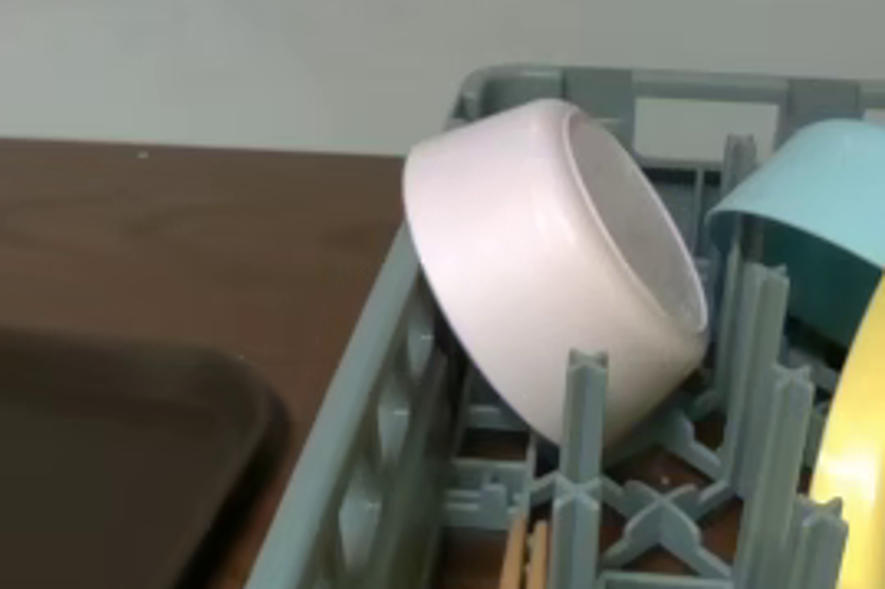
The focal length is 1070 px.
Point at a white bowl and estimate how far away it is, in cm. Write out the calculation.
Position in the image: (551, 251)
Edge pixels: (474, 123), (643, 413)
Apparent size = √((643 - 474)² + (413 - 123)²) = 336 px
True size ≈ 10.2 cm
Depth = focal length × true size / apparent size = 1070 × 10.2 / 336 = 32.5 cm
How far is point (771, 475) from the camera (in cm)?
28.4
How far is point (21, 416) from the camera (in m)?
0.406
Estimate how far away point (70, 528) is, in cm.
35.3
